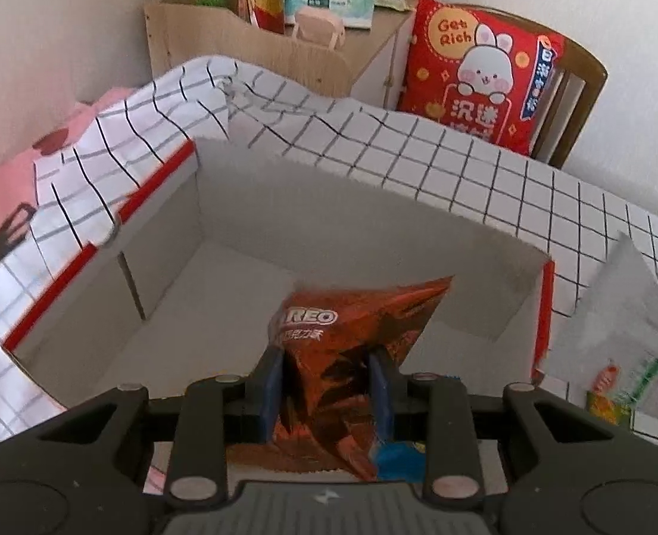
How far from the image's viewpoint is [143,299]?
1.049 ft

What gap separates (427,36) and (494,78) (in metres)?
0.176

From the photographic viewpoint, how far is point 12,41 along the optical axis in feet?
1.247

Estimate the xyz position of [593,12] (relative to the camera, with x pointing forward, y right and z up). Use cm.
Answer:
(79.2, 63.3, 59.8)

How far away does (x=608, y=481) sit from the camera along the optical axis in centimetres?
5.5

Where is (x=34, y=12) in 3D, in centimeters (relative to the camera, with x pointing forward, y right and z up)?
(38.8, -36.1, 30.7)

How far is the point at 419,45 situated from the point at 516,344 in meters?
0.819

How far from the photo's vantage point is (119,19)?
53.1 centimetres

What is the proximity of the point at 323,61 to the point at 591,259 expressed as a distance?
41.3 cm

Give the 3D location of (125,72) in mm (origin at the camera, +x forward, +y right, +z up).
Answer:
(596, -317, 301)

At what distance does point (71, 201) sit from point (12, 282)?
0.103 metres

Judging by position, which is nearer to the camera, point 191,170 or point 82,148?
point 191,170

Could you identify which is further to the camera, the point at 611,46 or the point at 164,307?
the point at 611,46

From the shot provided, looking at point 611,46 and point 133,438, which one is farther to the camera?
point 611,46

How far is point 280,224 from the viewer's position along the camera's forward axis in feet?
1.146

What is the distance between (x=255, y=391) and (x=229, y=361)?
0.231 m

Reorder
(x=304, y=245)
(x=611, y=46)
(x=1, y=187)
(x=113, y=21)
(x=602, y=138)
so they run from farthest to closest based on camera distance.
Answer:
(x=602, y=138) > (x=611, y=46) > (x=113, y=21) > (x=1, y=187) > (x=304, y=245)

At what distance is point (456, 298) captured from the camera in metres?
0.333

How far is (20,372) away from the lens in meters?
0.281

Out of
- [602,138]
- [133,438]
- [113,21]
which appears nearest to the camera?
[133,438]

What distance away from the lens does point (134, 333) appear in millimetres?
325

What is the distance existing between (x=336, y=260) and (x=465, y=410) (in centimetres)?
27.2

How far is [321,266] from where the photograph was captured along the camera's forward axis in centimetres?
36.2
